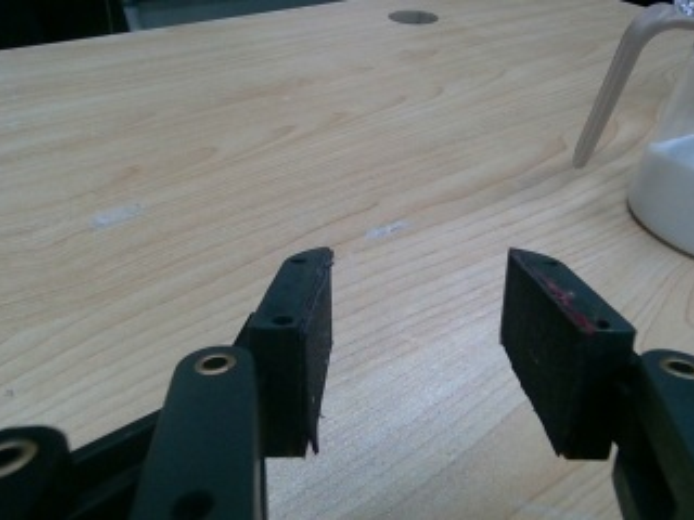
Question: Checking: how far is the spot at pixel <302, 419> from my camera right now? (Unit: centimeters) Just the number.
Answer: 7.7

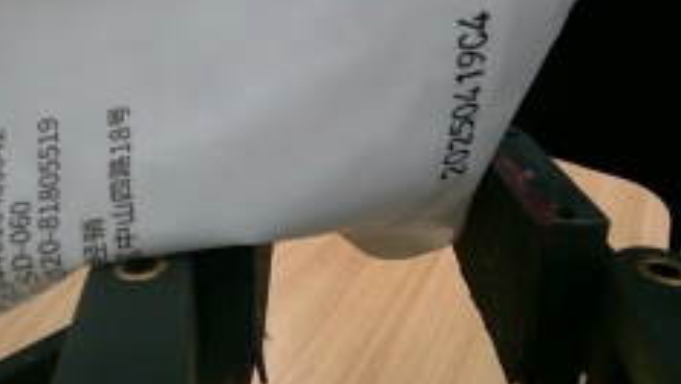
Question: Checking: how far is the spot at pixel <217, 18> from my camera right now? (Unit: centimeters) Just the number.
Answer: 6.6

